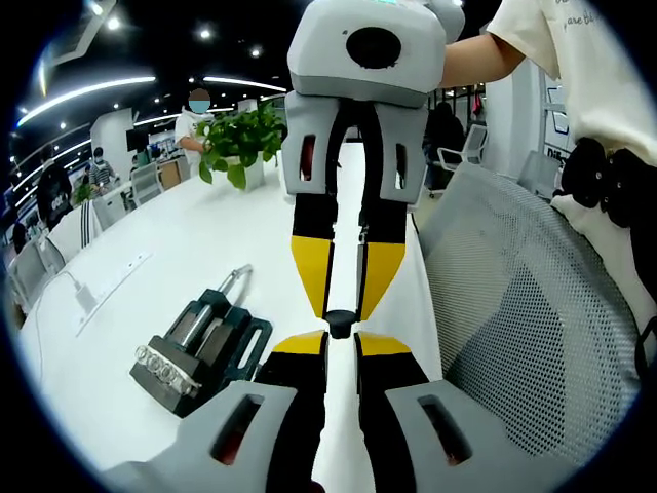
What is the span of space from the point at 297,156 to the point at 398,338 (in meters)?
0.20

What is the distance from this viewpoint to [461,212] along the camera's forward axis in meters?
0.28

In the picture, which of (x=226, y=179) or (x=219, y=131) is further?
(x=226, y=179)

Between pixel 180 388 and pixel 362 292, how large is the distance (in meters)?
0.18

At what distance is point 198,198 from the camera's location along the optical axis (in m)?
0.70

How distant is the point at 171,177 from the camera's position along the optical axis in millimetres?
3606

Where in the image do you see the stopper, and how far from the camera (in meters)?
[338, 329], 0.113 meters

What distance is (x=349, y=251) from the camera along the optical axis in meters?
0.36

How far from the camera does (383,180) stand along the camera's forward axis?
11.0 cm

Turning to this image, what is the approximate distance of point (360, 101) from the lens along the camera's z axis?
10.9cm

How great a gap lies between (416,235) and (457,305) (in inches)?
7.02

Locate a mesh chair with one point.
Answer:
(525, 339)

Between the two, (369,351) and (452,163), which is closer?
(369,351)

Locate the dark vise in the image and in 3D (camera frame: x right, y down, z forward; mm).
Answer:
(201, 350), at (-135, 112, 169)

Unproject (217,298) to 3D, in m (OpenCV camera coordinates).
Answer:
(-0.132, 0.065, 0.212)

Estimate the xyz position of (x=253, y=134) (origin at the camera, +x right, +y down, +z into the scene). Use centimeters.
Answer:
(-25.9, -33.3, 59.1)

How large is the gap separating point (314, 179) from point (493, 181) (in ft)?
0.84

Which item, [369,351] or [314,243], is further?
[314,243]

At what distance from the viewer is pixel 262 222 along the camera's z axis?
473mm

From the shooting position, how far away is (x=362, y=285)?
113 mm
